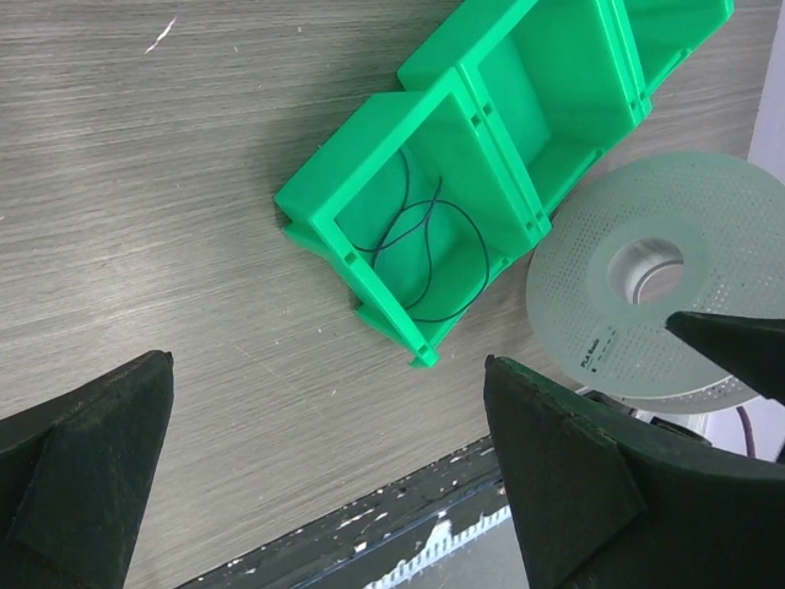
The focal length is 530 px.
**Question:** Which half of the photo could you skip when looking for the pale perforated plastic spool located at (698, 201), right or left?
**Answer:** left

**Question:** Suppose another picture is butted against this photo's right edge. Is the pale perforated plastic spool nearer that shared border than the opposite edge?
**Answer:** yes

